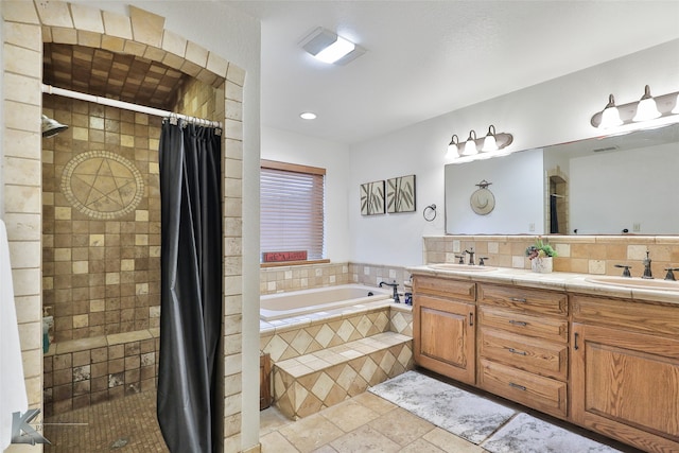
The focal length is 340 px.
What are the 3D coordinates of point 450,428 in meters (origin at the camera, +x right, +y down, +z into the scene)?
(0.70, 1.27, 2.14)

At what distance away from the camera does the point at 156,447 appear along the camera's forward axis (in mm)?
1981

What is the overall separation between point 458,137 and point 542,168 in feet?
2.80

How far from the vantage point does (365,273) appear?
4.30 m

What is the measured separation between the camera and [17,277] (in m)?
1.26

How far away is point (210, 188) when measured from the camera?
183 centimetres

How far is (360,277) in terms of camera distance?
4.38 m

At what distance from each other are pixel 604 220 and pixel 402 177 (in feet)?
6.30

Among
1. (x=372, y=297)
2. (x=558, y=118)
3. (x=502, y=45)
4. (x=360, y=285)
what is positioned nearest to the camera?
(x=502, y=45)

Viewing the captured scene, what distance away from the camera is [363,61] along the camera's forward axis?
7.82 feet

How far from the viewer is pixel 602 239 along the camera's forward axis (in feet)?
8.00

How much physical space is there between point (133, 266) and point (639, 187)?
3.77 m

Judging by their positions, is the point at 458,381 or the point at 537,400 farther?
the point at 458,381

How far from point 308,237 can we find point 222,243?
94.1 inches

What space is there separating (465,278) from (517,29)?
5.44 feet

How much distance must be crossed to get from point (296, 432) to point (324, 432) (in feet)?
0.56

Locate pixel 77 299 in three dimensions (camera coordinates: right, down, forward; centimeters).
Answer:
(-195, 54, 253)

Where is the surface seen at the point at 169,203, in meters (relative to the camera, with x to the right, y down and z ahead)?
(-0.87, -0.12, 1.74)

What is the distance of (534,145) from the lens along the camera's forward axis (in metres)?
2.80

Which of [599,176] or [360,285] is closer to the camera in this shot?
[599,176]

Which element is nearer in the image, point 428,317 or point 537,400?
point 537,400

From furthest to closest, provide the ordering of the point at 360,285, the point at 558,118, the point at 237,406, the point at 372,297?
the point at 360,285
the point at 372,297
the point at 558,118
the point at 237,406

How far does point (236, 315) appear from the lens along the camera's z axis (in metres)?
1.83
